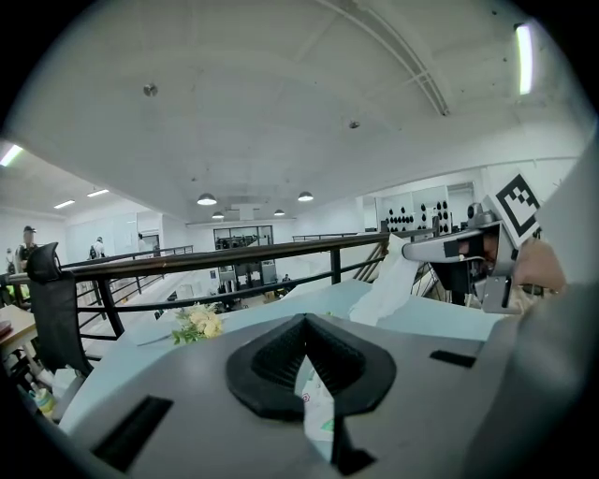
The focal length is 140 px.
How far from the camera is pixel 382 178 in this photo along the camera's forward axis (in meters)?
3.16

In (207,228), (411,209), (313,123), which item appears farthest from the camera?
(207,228)

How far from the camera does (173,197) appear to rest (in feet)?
11.49

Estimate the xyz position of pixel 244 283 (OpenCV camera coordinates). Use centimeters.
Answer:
(-285.3, 214.4, 669.1)

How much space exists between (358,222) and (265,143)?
3.60 metres

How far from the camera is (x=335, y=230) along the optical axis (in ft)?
17.04

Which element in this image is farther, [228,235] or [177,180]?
[228,235]

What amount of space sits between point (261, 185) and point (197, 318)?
18.025ft

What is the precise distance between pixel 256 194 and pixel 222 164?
2.40 m

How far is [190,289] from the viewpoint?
527.7cm

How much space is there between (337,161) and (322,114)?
6.104ft

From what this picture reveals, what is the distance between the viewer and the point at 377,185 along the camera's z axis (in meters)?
3.39

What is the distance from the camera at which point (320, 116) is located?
2386mm

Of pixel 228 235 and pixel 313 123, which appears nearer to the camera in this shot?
pixel 313 123

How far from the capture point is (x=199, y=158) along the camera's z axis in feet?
9.57

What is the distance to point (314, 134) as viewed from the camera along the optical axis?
2.92 m

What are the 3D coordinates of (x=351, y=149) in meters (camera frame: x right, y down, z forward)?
(1.408, -2.604, 3.432)

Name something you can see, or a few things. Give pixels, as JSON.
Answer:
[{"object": "wipe", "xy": [387, 285]}]
